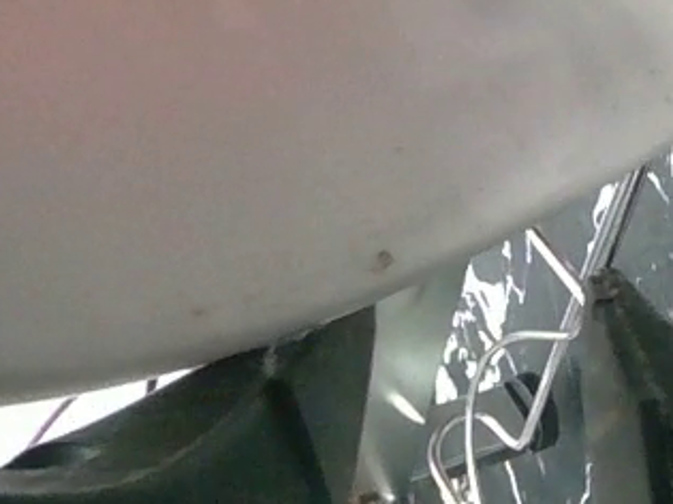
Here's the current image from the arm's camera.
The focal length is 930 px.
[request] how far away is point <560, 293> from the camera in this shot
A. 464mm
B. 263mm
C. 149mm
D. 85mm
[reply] B
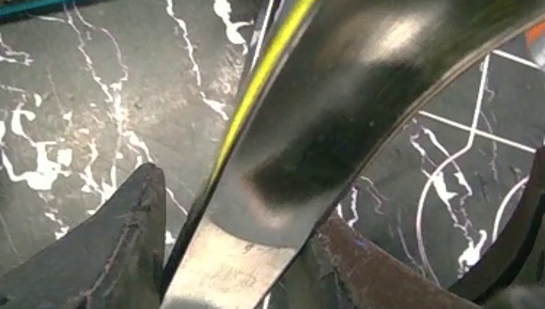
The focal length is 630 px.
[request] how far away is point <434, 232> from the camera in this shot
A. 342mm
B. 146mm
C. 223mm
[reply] A
